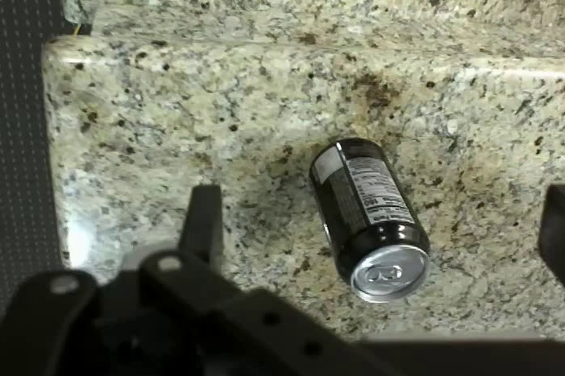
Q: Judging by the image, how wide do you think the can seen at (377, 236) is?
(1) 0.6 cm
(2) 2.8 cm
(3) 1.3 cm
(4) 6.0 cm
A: 4
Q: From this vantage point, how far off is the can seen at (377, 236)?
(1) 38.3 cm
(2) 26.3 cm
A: 1
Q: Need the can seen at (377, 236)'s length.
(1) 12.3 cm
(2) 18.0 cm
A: 1
